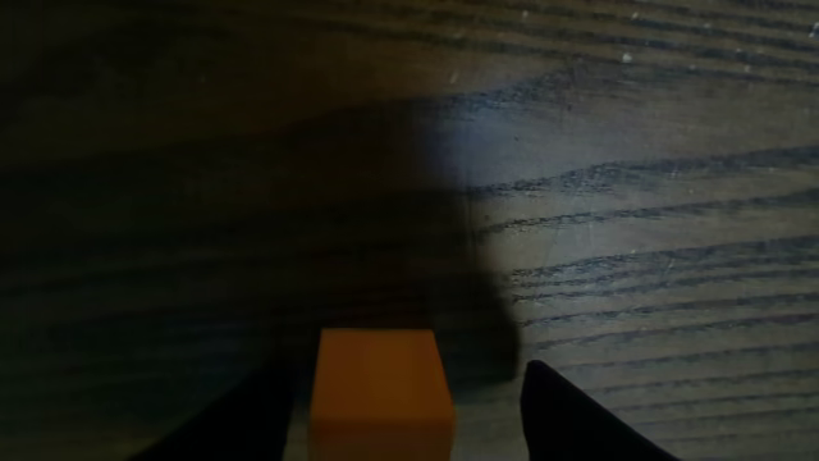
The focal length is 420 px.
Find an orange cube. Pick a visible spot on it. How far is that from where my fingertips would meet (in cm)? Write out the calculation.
Where the fingertips would meet: pixel (401, 385), depth ≈ 9.6 cm
Orange cube: pixel (381, 411), depth ≈ 7.0 cm
Forward = object depth − fingertip depth = 7.0 − 9.6 = -2.6 cm
Right of the fingertips ≈ -0.3 cm
Down from the fingertips ≈ -0.5 cm
Total distance = √(forward² + right² + down²) = √((-2.6)² + (-0.3)² + (-0.5)²) = 2.7 cm
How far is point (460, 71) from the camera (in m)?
0.08
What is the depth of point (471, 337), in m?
0.10
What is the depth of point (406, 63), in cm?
7.5
